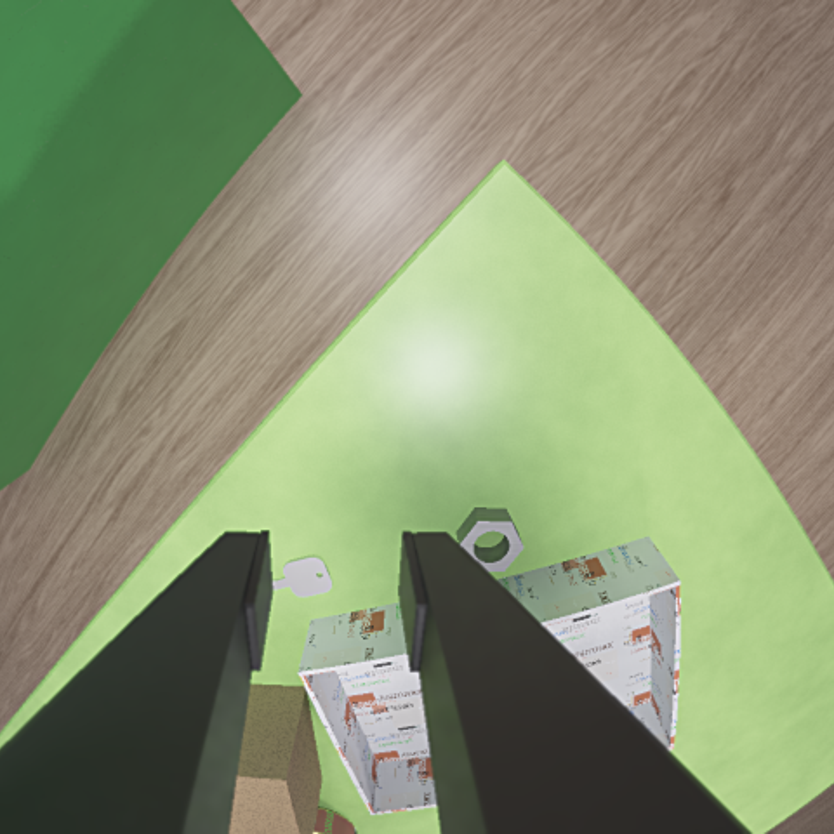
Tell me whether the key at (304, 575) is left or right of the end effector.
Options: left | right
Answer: left
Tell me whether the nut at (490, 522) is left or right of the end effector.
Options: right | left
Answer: right
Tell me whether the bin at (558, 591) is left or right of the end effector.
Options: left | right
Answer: right
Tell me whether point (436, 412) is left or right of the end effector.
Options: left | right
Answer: right
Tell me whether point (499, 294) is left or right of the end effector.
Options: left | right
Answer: right
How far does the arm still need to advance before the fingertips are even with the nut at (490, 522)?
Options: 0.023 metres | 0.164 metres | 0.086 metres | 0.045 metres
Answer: 0.164 metres
